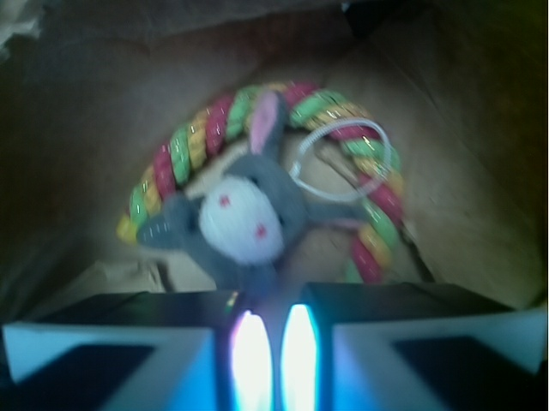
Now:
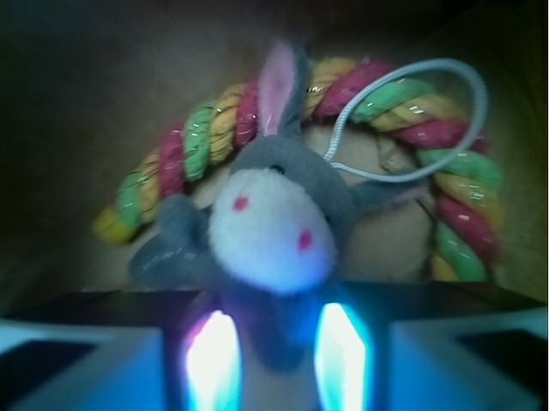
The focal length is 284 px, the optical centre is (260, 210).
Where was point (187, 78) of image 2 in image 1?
[167, 105]
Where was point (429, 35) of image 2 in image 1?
[345, 55]
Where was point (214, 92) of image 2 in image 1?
[187, 114]
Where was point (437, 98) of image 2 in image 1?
[346, 105]
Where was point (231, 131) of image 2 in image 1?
[203, 144]
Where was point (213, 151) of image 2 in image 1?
[191, 158]
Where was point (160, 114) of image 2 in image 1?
[149, 133]
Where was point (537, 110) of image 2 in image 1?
[435, 102]
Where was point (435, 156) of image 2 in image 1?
[349, 146]
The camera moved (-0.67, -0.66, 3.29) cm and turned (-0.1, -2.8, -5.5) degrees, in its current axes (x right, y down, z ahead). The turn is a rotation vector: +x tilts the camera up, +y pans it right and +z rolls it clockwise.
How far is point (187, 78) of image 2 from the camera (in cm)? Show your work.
Match in image 1: (167, 105)
Lens distortion: small
With the camera's turn undone = (167, 105) rotated by (0.1, 2.8, 5.5) degrees = (192, 98)
Disparity in y = 98 - 78 = 20 px
Pixels from centre = 98 - 210 = -112 px
Depth = (focal length * move down - pixels from centre * move ahead) / disparity = (284 * (-0.66) - (-112) * 3.29) / 20 = (-187.44 - (-368.48)) / 20 = 181.04 / 20 = 9.1 cm
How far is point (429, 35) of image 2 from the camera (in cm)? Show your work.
Match in image 1: (345, 55)
Lens distortion: too large to triangulate
Depth by eye ≈ 9.2 cm
